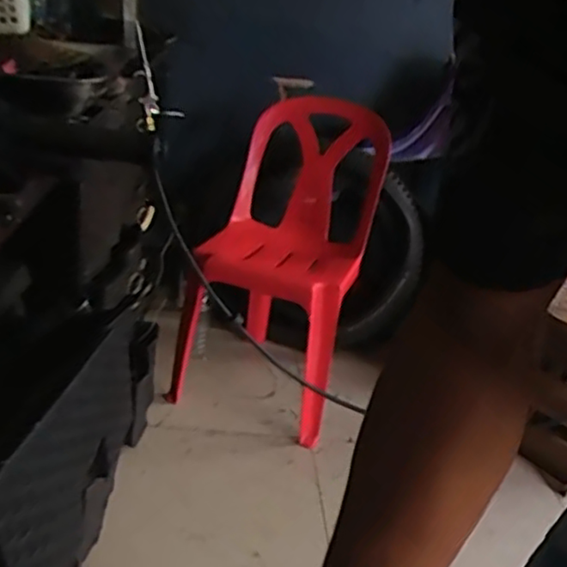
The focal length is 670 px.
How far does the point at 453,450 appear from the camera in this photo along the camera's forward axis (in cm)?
34.4

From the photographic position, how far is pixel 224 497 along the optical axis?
1500 mm

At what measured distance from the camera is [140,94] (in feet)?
4.02

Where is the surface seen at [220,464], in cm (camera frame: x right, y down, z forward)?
(-15.3, 43.7, 161.3)

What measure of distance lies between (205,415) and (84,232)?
2.955ft

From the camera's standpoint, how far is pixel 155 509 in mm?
1431

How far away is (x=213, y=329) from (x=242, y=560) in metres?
0.81

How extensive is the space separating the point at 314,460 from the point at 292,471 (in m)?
0.07

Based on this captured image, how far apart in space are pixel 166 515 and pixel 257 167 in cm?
95.5

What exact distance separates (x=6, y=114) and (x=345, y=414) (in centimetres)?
130.4

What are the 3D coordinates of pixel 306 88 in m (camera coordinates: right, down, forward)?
(0.075, -0.641, 2.185)

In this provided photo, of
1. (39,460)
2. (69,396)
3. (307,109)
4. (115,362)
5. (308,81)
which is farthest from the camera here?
(308,81)

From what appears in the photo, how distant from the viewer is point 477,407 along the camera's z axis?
35.5cm

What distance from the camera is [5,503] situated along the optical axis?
16.13 inches

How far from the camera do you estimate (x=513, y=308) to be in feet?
1.17

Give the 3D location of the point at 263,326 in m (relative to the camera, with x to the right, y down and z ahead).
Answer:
(-0.064, 0.135, 2.126)

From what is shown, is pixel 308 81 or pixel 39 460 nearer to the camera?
pixel 39 460

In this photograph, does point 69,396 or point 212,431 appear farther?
point 212,431

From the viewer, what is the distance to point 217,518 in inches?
56.68

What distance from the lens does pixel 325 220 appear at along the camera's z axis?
1853mm

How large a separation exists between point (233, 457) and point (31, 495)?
1.25 metres

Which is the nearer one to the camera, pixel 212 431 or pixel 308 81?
pixel 212 431

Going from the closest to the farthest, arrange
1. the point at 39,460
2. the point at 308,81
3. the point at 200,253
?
the point at 39,460
the point at 200,253
the point at 308,81
